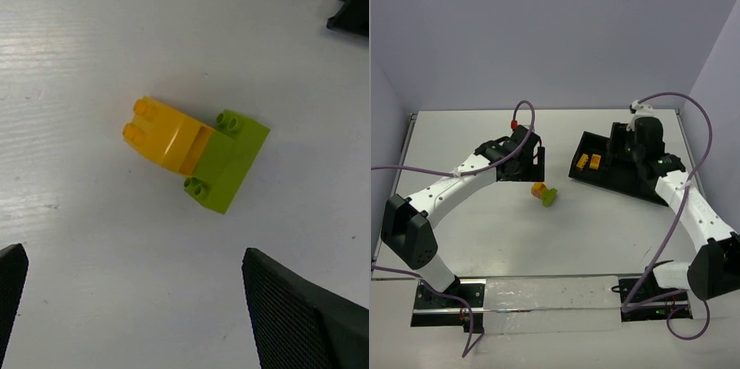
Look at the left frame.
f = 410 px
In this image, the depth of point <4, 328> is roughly 12.4 centimeters.
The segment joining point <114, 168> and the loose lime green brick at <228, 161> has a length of 8.0 centimeters.
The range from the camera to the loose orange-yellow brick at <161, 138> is 23.0 centimeters.
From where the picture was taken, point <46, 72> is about 26.1 centimeters away.
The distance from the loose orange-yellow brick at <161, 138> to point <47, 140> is 9.0 centimeters.
